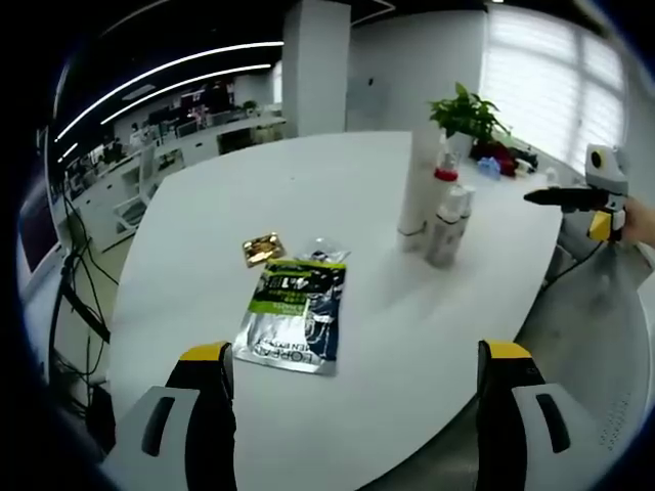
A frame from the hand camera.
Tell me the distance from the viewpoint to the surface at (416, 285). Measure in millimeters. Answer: About 286 millimetres.
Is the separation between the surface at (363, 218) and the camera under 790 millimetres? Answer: Yes.
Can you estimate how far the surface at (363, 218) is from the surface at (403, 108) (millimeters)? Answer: About 2767 millimetres.
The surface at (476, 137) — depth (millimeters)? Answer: About 796 millimetres.
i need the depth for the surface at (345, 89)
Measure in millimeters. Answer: About 2328 millimetres.
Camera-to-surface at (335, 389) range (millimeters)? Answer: About 181 millimetres.
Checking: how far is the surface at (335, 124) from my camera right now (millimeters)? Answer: About 2629 millimetres.
